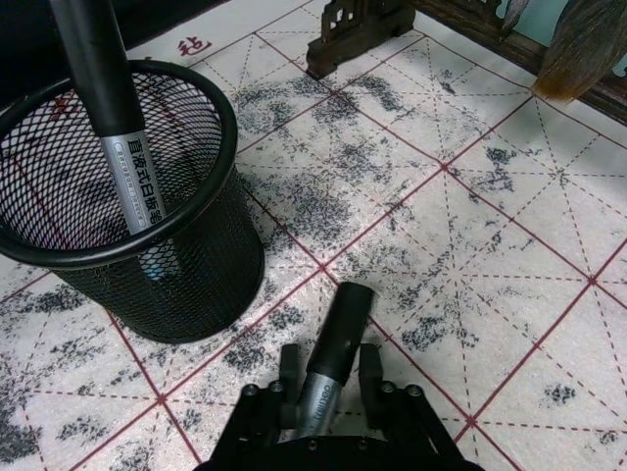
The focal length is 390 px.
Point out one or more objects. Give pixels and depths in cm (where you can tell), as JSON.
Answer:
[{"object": "marker", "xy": [332, 343], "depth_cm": 17.1}, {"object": "black mesh pen holder", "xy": [201, 250]}]

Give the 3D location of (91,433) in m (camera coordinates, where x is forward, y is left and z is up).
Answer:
(0.170, 0.097, -0.088)

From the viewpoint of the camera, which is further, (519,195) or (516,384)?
(519,195)

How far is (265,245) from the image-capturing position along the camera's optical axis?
0.215 m

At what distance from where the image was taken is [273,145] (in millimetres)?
253

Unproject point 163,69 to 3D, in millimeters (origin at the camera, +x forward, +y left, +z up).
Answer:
(148, 57, 64)

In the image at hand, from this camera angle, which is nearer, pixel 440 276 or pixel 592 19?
pixel 592 19

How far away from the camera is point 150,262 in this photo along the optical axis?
122 millimetres

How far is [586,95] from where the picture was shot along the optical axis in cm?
19.0

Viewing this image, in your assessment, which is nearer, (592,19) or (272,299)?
(592,19)

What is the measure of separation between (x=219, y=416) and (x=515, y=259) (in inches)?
6.64

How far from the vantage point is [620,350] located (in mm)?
180

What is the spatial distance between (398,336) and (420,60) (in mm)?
213

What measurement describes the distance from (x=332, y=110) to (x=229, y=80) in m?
0.083

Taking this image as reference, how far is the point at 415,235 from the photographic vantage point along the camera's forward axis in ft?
0.704

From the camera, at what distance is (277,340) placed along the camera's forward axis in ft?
0.620

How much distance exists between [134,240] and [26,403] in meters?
0.132

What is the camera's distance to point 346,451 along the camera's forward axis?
100 millimetres
